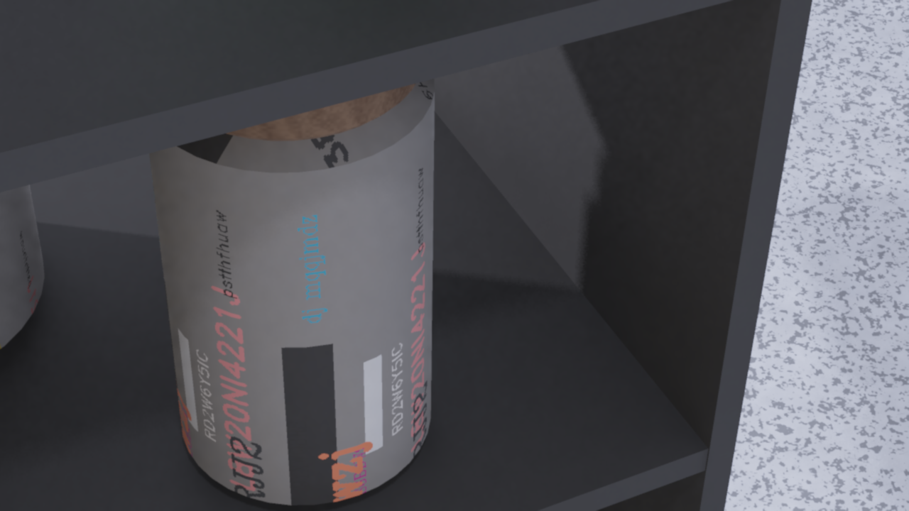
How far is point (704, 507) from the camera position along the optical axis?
48.5 cm

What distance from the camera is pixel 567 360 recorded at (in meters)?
0.49

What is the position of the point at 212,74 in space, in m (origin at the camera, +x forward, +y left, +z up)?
(0.334, 0.046, 0.034)

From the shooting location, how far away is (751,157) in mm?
408

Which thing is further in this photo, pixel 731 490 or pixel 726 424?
pixel 731 490

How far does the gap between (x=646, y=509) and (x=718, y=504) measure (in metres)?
0.04

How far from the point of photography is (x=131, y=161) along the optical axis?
0.56m

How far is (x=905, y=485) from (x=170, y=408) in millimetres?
1518

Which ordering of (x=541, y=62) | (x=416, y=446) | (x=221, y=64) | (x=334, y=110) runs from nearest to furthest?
(x=221, y=64)
(x=334, y=110)
(x=416, y=446)
(x=541, y=62)

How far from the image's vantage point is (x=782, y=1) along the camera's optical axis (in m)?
0.38

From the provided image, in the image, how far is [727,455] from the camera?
0.47 metres

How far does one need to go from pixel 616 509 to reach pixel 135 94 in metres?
0.26

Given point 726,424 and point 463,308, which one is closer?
point 726,424

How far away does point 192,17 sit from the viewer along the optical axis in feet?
1.15

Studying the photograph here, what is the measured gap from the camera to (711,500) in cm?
48.4

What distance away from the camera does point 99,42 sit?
0.34m

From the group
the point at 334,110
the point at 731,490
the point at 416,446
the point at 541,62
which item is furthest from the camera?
the point at 731,490

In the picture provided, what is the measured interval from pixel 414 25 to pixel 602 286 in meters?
0.17

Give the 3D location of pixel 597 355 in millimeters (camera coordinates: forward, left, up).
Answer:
(496, -40, -28)

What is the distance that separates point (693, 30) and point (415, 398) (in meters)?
0.11

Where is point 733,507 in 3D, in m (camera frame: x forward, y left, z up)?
(1.849, -0.292, -0.263)

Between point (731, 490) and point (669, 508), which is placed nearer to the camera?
point (669, 508)
